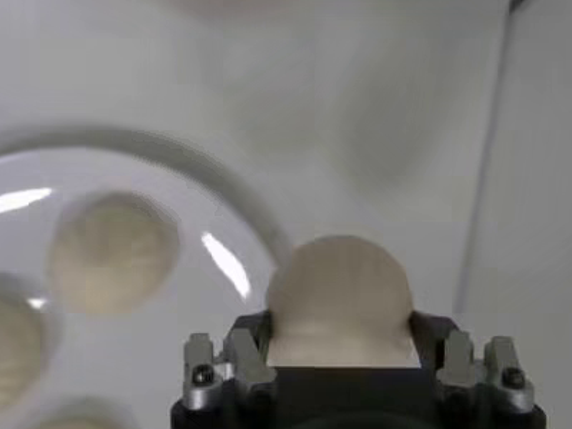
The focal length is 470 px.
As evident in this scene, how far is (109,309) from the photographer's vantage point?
41.1 centimetres

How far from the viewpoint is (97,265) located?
1.325 ft

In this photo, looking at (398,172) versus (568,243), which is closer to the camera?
(568,243)

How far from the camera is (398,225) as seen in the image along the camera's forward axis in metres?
0.448

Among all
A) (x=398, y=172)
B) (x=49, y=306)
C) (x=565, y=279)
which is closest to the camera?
(x=565, y=279)

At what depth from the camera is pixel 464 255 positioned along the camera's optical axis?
447mm

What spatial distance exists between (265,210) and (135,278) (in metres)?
0.129

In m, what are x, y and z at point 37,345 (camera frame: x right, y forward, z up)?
(-0.202, 0.396, -0.107)

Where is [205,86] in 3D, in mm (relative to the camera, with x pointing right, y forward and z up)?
(-72, 428, 116)

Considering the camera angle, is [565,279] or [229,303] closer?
[565,279]

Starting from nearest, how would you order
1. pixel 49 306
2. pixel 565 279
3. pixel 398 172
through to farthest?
pixel 565 279, pixel 49 306, pixel 398 172

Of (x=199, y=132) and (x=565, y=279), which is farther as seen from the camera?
(x=199, y=132)

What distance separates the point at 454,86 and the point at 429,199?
11.2cm

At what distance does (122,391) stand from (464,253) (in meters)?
0.338

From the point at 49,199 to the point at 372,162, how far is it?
0.280 meters

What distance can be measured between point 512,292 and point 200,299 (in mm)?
273

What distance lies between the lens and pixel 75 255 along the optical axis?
39.8 centimetres

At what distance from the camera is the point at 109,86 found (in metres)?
0.415

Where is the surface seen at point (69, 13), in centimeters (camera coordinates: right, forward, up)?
(-18.2, 40.5, 16.9)

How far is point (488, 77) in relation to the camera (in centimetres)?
44.2

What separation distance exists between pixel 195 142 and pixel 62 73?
0.397 feet

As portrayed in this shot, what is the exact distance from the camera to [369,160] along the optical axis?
0.444 metres

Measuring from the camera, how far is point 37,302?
1.298 ft
